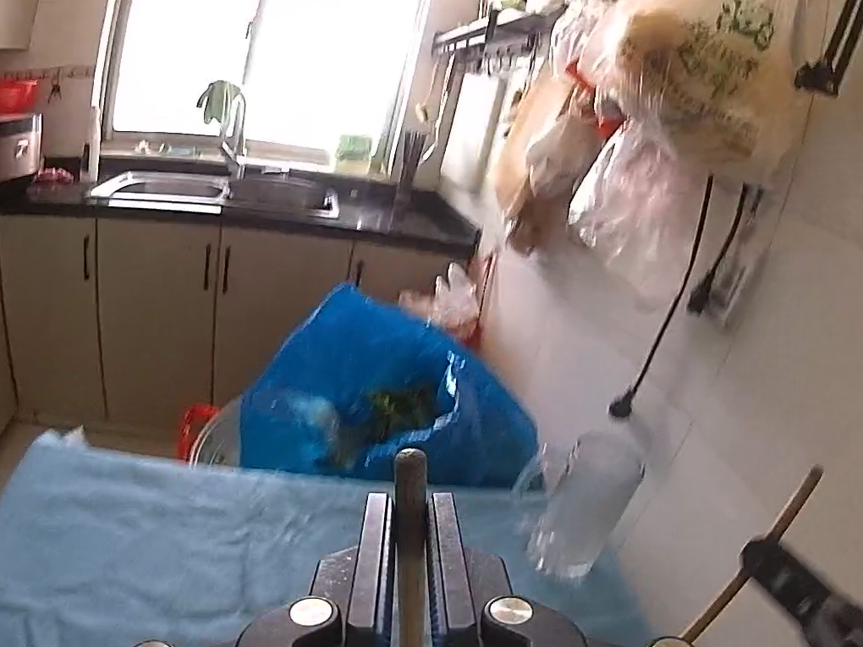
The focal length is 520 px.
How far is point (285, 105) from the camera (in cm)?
173.2
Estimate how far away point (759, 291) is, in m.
0.515
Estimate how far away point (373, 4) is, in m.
1.573
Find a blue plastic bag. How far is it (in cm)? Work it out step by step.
Position in the image: (310, 406)
Edge pixels: (264, 372), (513, 398)
Apparent size = sqrt((513 - 264)^2 + (398 - 372)^2) = 250 px
Real size: about 40.4 cm
Depth = focal length * real size / apparent size = 520 * 40.4 / 250 = 84.0 cm
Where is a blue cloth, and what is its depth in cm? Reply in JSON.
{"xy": [102, 551], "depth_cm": 41.9}
